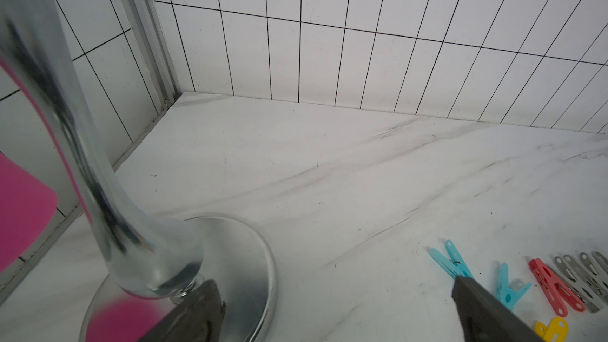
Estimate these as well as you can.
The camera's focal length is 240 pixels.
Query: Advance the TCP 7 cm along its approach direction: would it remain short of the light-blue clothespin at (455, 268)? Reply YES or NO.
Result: YES
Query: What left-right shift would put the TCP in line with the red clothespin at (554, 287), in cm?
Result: 24.4 cm right
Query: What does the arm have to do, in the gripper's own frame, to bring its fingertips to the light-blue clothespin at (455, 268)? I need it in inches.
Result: 5.3 in right, 5.3 in down, 4.6 in forward
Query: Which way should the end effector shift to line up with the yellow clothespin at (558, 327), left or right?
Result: Right
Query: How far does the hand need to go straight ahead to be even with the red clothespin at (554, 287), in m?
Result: Roughly 0.107 m
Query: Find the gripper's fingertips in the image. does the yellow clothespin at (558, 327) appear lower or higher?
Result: Lower
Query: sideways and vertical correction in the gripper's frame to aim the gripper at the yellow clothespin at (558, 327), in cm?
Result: 21.3 cm right, 14.9 cm down
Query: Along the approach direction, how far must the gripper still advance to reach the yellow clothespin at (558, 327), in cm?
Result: Roughly 6.6 cm
